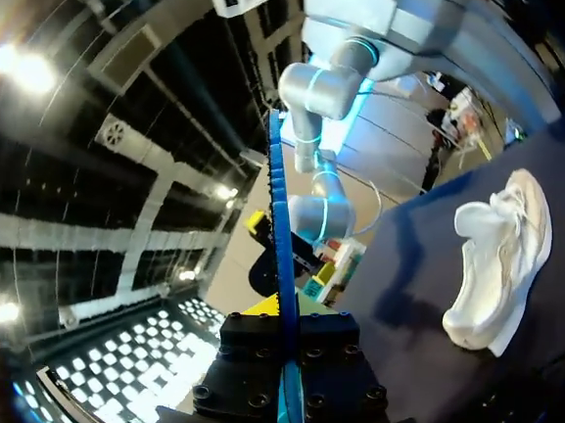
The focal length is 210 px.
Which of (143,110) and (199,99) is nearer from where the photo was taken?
(143,110)

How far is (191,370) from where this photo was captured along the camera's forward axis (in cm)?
495.2

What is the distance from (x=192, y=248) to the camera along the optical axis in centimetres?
713.1

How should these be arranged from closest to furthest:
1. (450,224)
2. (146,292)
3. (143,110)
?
(450,224) → (143,110) → (146,292)

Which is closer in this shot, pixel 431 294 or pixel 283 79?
pixel 431 294

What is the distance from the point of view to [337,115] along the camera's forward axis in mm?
435

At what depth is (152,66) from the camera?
2.94 metres

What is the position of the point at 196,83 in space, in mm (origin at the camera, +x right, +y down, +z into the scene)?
(-2190, -3177, 4135)

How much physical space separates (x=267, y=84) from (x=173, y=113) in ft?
11.22

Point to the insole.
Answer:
(280, 268)

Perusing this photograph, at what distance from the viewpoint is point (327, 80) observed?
40.4 cm

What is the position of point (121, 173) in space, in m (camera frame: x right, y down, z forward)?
(-3.756, -0.879, 3.702)

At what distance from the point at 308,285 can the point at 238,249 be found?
1148 mm

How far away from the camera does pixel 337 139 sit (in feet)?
6.11

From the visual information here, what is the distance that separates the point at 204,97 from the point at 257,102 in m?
2.17

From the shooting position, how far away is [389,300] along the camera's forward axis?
521 mm

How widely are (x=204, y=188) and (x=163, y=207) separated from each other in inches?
61.96

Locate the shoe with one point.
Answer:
[500, 258]

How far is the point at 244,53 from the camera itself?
4544 millimetres
